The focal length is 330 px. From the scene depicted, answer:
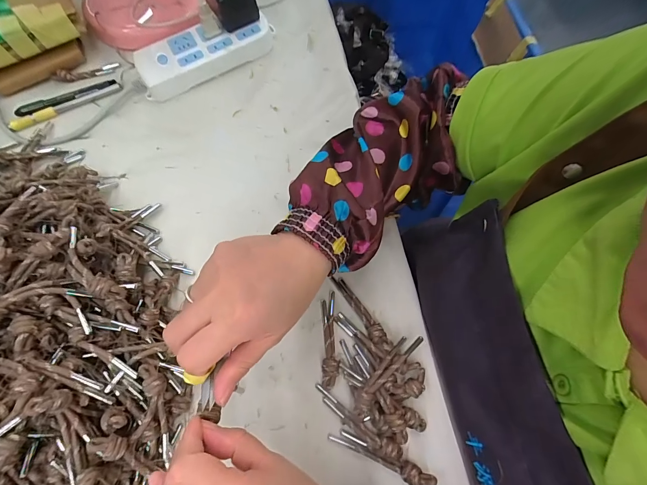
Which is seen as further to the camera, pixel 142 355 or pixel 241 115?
pixel 241 115

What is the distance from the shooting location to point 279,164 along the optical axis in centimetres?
39.8

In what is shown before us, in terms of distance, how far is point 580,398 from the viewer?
0.676 ft

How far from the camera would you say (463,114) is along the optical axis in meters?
0.284

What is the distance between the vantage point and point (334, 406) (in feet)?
0.971

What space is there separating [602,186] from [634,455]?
145 mm

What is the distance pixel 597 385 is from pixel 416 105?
0.823 feet

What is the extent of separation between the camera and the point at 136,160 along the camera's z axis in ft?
1.360

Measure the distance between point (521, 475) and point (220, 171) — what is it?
399 mm

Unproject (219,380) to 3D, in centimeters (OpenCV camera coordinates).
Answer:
(-6.7, 8.9, 21.1)

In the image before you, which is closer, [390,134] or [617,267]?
[617,267]

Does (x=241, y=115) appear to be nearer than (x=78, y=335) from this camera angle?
No

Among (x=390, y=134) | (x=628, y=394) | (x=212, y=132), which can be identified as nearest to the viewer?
(x=628, y=394)

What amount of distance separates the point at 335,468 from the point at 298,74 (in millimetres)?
454

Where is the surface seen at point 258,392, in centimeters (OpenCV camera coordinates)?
(-6.2, 14.2, 31.0)

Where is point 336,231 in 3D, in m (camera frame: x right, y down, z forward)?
(0.010, -0.008, 0.253)

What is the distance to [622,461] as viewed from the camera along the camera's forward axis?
166 millimetres

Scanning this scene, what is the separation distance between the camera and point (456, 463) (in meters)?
0.278

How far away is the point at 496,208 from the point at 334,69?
0.301m

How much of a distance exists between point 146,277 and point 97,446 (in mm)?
156

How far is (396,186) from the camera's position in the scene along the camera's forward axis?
0.991 feet

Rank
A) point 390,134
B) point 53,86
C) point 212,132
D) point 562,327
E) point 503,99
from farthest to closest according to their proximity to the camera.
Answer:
point 53,86, point 212,132, point 390,134, point 503,99, point 562,327

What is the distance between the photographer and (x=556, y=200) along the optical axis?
217mm
